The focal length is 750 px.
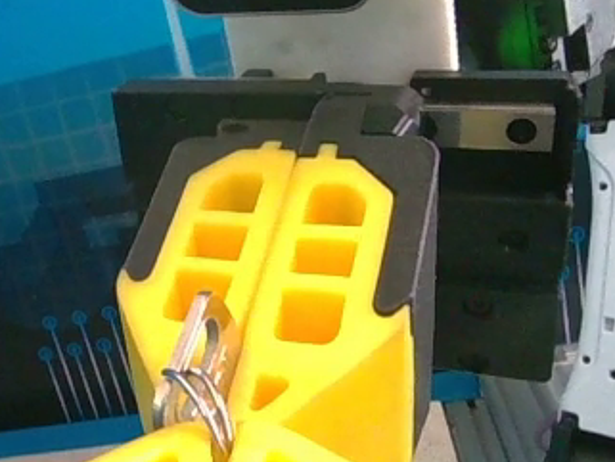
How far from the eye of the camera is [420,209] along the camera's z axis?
129 millimetres

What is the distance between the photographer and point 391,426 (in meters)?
0.119

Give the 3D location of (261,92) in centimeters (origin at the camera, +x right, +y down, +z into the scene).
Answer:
(-1.0, -3.0, 15.9)

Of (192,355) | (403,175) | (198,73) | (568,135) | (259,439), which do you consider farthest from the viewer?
(198,73)

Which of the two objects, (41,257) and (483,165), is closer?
(483,165)

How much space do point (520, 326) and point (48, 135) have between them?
0.667 m

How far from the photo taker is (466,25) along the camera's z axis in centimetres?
26.8

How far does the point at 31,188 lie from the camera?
0.771 metres

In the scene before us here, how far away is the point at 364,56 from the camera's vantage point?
0.167m

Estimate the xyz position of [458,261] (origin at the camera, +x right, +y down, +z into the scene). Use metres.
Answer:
(0.033, 0.007, 0.171)

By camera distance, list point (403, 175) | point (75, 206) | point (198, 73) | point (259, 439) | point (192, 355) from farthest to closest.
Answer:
point (75, 206) > point (198, 73) > point (403, 175) > point (192, 355) > point (259, 439)

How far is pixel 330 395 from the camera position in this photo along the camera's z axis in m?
0.109

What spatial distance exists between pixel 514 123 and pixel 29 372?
0.819 metres

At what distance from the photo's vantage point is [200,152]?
14.6 centimetres

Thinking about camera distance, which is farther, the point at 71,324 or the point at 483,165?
the point at 71,324

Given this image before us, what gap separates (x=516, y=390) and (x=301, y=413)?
724mm

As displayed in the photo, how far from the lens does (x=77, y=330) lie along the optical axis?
840 millimetres

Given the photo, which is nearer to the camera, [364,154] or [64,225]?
[364,154]

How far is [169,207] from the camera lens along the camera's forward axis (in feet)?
0.446

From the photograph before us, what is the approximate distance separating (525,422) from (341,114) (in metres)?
0.657

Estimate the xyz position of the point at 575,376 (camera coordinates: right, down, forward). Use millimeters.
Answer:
(165, 90, 494)

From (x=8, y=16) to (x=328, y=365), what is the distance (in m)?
0.697

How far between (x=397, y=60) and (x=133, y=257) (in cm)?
7.5
